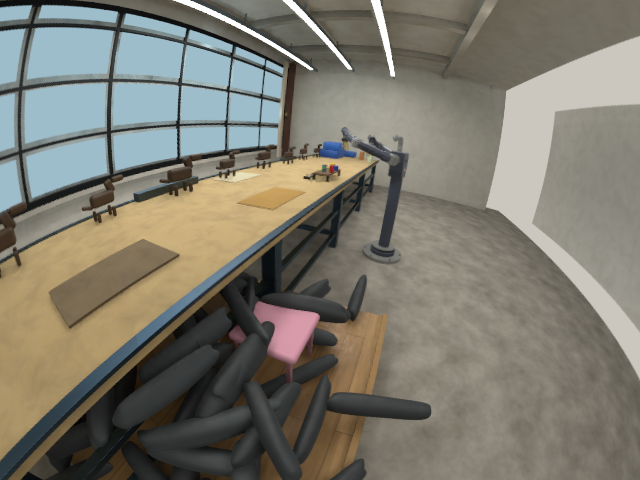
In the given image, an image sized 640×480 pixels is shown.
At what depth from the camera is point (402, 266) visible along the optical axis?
9.825 ft

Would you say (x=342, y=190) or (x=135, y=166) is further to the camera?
(x=135, y=166)

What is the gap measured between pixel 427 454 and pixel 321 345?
1.007 metres

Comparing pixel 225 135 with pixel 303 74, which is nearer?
pixel 225 135

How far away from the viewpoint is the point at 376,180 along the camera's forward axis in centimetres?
766.7

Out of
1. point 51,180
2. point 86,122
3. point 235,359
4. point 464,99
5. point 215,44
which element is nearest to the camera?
point 235,359

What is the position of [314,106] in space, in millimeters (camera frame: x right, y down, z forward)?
(-183, -4442, 7341)

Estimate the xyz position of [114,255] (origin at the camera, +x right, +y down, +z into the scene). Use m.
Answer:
(-1.066, 0.080, 0.959)

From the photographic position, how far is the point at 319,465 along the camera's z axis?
32.13 inches

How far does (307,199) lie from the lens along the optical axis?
2.139m

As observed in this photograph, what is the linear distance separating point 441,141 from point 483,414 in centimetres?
731.1

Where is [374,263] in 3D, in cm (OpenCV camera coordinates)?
(68.1, 29.4, 300.8)

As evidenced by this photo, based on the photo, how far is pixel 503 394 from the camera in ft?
4.088

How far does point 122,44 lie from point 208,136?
274.2 cm

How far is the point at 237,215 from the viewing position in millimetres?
1640

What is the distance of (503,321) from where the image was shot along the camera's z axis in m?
2.033

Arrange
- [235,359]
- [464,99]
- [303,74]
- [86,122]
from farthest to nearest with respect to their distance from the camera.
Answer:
1. [303,74]
2. [464,99]
3. [86,122]
4. [235,359]

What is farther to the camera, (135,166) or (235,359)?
(135,166)

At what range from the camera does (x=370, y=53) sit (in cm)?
540.5

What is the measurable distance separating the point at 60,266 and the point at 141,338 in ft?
2.907

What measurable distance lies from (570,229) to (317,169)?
6.889m

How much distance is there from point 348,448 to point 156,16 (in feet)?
18.366

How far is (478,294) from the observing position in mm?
2493
